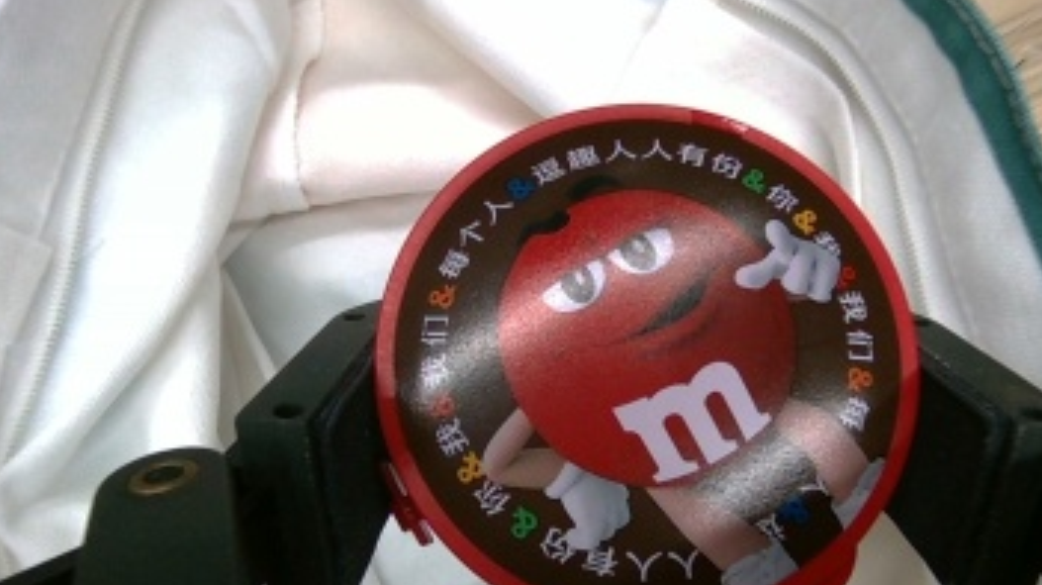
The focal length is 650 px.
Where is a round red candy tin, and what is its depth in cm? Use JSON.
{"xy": [645, 366], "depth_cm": 8.3}
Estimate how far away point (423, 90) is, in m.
0.201
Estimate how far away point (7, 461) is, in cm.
14.3
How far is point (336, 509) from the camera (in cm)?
7.4
